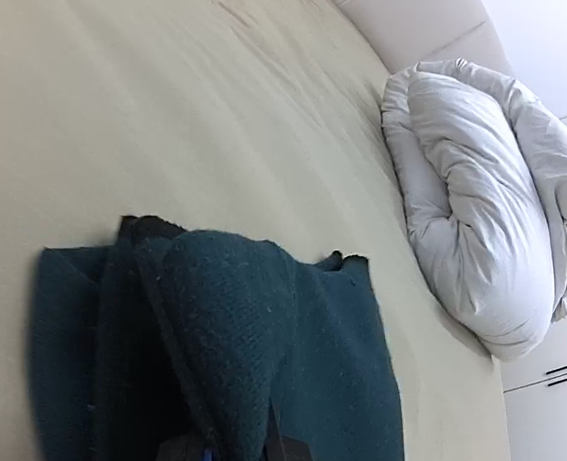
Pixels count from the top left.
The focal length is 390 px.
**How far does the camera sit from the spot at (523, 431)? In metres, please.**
That's 1.539 metres.

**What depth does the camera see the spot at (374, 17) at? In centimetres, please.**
141.4 centimetres.

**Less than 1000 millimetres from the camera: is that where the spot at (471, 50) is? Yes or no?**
no

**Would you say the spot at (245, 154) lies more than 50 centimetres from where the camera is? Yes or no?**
no

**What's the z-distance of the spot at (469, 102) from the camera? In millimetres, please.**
It's 669 millimetres away.

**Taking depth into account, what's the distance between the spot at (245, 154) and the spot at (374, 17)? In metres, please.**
approx 1.461 metres

